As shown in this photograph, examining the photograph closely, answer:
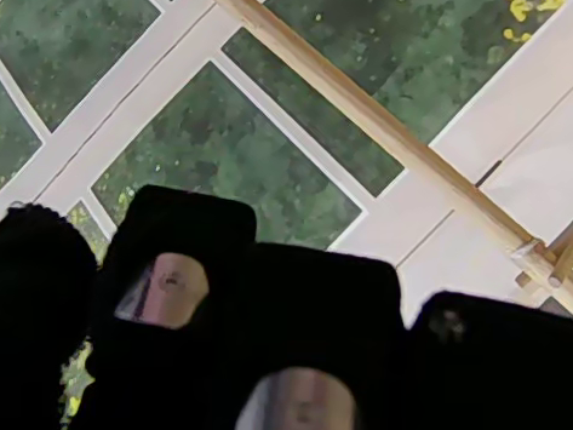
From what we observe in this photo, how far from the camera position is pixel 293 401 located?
8.8 centimetres

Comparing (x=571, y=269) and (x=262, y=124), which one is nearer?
(x=571, y=269)

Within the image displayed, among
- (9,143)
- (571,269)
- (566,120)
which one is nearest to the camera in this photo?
(571,269)

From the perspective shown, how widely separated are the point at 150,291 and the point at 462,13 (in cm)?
48.9

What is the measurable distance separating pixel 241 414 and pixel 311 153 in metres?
0.476

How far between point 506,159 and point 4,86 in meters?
0.541

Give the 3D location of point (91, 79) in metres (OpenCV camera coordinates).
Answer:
(-0.207, -0.144, 0.680)

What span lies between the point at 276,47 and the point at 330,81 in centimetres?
3.4

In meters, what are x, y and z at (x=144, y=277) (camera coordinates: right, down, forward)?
(-0.023, 0.010, 0.105)

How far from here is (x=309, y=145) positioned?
0.560m

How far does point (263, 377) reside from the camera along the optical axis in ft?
0.296

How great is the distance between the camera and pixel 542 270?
1.037 ft

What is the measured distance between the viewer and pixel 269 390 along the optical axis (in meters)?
0.089

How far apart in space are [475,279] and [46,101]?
0.476 metres

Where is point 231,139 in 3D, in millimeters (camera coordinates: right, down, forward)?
(-50, -68, 593)

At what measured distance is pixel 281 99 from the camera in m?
0.582

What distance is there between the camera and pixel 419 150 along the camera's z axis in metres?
0.332

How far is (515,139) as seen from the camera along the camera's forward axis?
50.2 centimetres

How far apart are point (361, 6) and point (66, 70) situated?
0.328m

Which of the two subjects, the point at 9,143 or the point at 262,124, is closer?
the point at 262,124

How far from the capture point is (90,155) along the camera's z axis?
658 millimetres

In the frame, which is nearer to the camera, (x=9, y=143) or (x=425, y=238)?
(x=425, y=238)

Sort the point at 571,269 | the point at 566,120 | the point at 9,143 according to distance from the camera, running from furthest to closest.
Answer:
the point at 9,143, the point at 566,120, the point at 571,269
